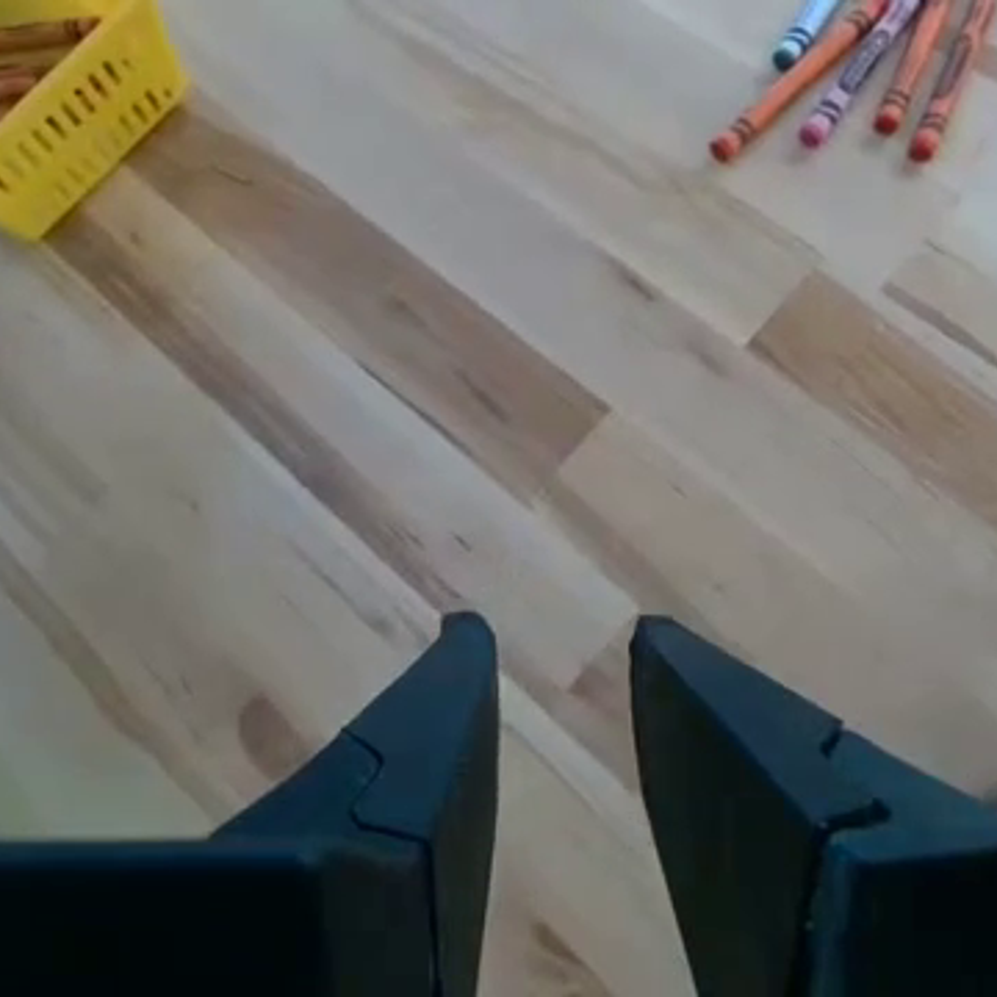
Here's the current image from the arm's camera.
Question: Left or right: which way must the jaws travel to line up with the yellow tray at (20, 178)?
Answer: Left

Question: In the image from the wrist camera, what shift lines the gripper up on the orange crayon at (912, 59), in centimetres?
Answer: 13.7 cm to the right / 9.1 cm up

Question: Based on the hand-eye camera, up or down to aim at the yellow tray?
Answer: Up

Question: With 13 cm more along my pointing direction, would I still be short of the yellow tray? (yes/no)
Answer: Yes

